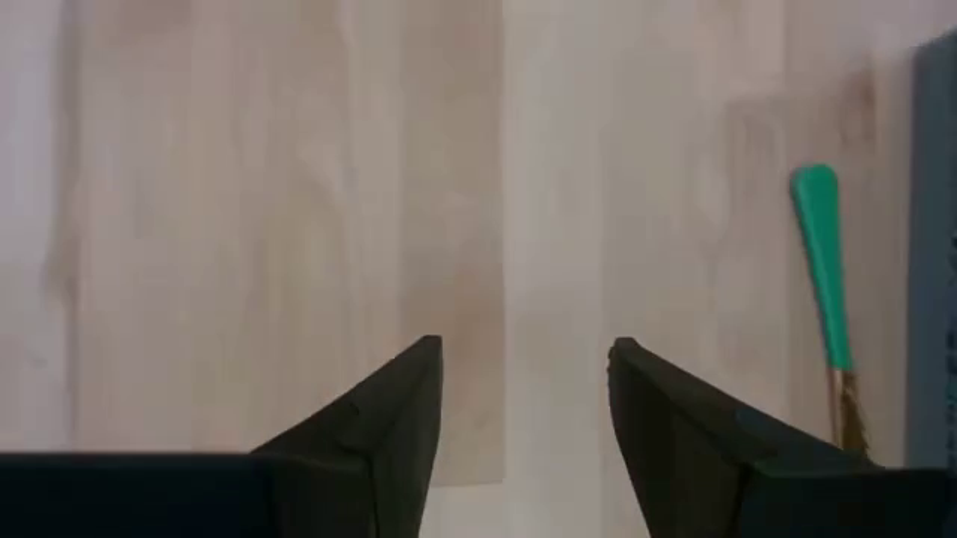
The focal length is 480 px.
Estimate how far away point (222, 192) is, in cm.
21.7
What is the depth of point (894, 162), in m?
0.241
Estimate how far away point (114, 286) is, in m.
0.212
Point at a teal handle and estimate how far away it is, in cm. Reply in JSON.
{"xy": [815, 178], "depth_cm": 23.5}
